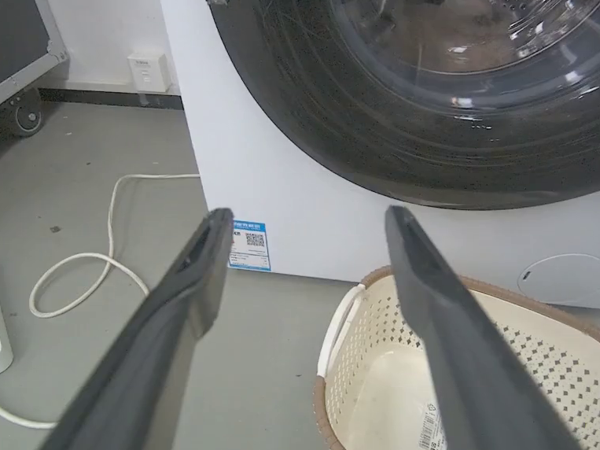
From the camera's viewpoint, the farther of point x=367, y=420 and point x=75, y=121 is point x=75, y=121.
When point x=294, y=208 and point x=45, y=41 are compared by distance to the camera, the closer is point x=294, y=208.
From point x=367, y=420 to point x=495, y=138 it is 367 mm.
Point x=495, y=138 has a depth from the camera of 361 mm.
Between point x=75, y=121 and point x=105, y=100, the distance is 108 mm.
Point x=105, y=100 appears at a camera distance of 1128 mm.
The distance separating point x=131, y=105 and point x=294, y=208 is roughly 852 mm.
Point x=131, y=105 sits 1127 mm from the camera.
